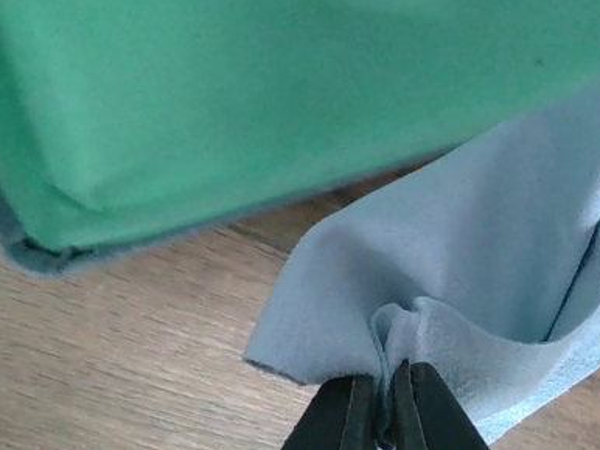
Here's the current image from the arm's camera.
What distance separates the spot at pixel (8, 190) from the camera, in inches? From where the picture was taken, the spot at pixel (8, 190) is about 4.8 in away.
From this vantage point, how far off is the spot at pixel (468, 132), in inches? The spot at pixel (468, 132) sits 5.2 in from the camera.
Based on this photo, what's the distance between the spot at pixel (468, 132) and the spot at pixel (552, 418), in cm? The actual distance between the spot at pixel (468, 132) and the spot at pixel (552, 418) is close to 8.3 cm.
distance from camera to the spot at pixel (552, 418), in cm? The estimated depth of the spot at pixel (552, 418) from the camera is 15.9 cm.
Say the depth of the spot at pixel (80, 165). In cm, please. From where the picture was taken, the spot at pixel (80, 165) is about 13.3 cm away.
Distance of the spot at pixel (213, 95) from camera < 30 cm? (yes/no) Yes
